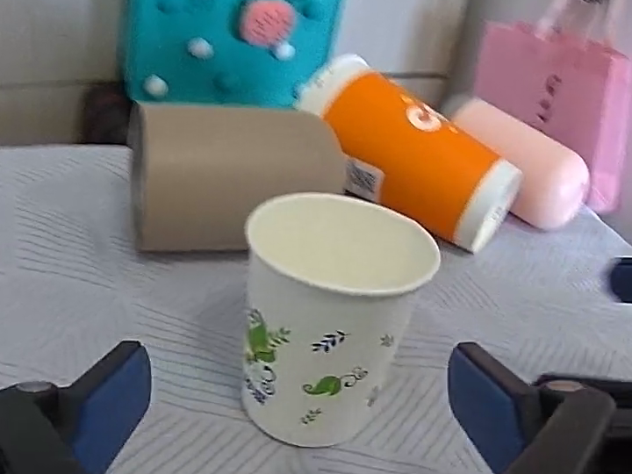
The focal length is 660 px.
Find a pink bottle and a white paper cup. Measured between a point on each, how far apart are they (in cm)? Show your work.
Pink bottle: pixel (549, 199), depth ~ 41.3 cm
White paper cup: pixel (306, 389), depth ~ 22.2 cm
Offset across the image ~ 18.0 cm
Depth offset = 41.3 - 22.2 = 19.1 cm
Straight-line distance = sqrt(offset across the image**2 + depth offset**2) = sqrt(18.0**2 + 19.1**2) = 26.2 cm
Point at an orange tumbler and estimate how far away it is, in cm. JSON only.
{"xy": [413, 163], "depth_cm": 37.9}
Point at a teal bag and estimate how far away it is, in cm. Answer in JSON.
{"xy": [223, 29], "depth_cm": 83.7}
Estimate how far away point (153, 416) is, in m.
0.240
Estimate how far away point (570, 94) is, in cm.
95.8
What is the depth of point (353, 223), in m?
0.254
